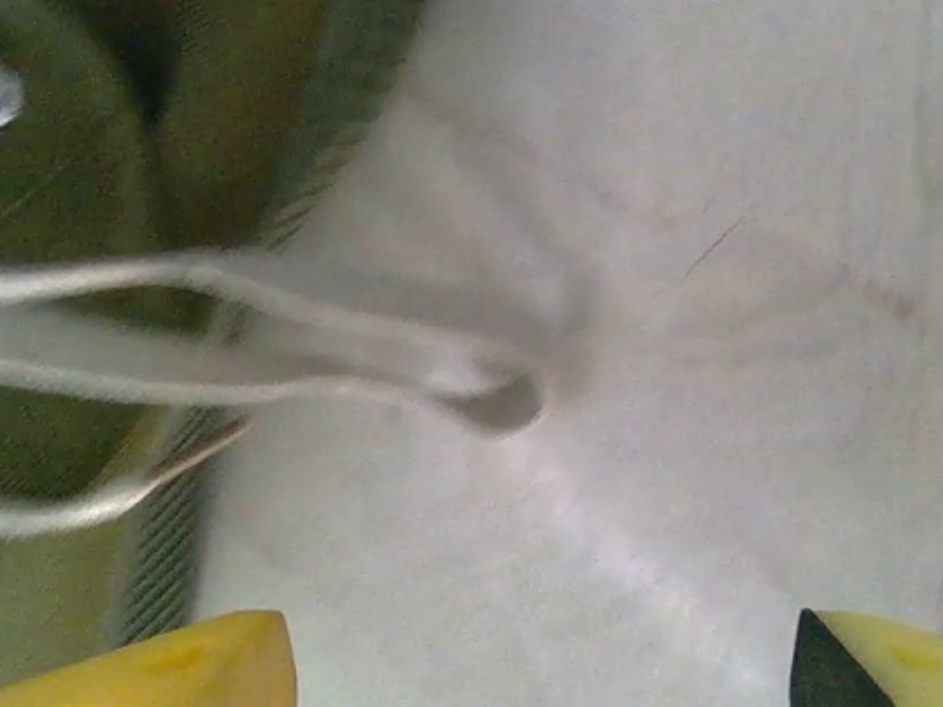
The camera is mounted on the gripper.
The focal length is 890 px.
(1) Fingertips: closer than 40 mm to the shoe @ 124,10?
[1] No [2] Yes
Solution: [1] No
